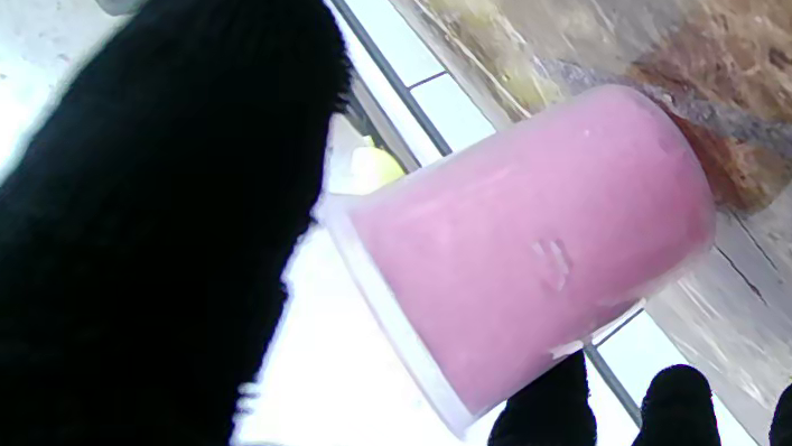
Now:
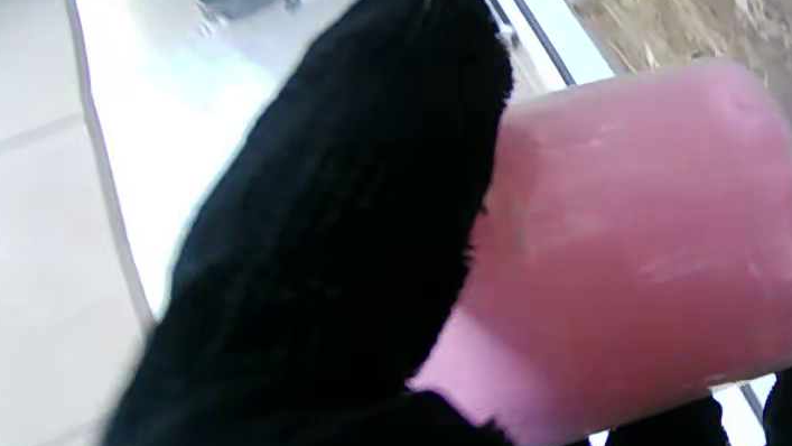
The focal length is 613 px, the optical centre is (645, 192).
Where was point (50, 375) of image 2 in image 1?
out of view
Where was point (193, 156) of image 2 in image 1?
out of view
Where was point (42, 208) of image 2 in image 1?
out of view
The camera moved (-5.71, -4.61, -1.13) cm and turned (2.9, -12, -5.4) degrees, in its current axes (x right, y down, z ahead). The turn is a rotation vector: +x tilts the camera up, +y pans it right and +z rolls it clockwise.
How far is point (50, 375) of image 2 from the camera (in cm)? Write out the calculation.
Same point in image 1: out of view, so can't triangulate
Depth by eye ≈ 41.7 cm
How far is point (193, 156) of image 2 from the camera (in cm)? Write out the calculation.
Same point in image 1: out of view, so can't triangulate
Depth by eye ≈ 47.4 cm
